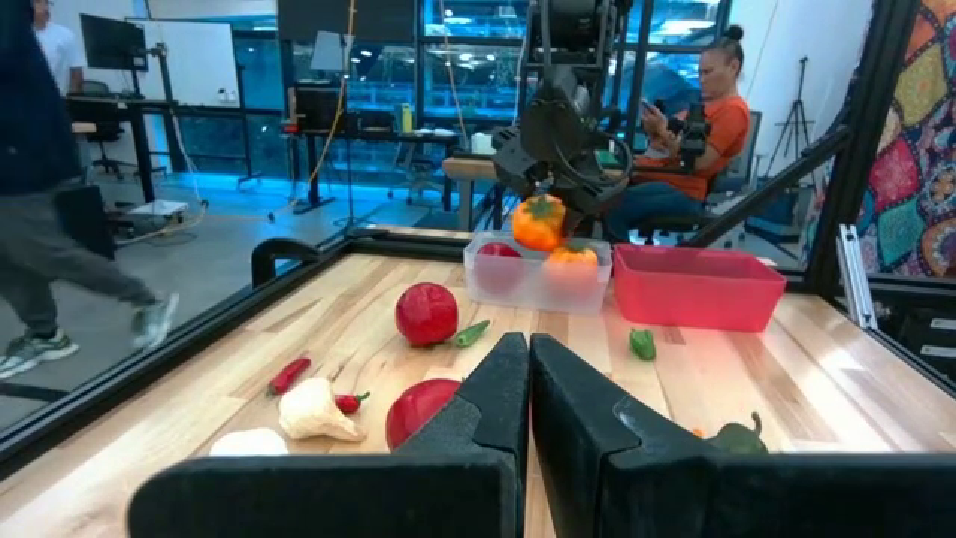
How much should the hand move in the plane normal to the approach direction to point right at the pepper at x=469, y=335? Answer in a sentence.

It's 26 millimetres to the left and 183 millimetres down in the gripper's frame.

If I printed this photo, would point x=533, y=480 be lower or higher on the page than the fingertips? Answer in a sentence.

In the photo, point x=533, y=480 appears lower than the fingertips.

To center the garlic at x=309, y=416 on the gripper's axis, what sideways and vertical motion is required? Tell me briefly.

You'd move 137 millimetres to the left and 161 millimetres down.

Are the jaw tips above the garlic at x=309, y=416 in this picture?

Yes.

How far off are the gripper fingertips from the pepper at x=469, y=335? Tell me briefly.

Approximately 413 millimetres.

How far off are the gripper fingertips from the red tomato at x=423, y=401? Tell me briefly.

Approximately 216 millimetres.

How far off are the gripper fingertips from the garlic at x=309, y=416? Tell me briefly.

Approximately 289 millimetres.

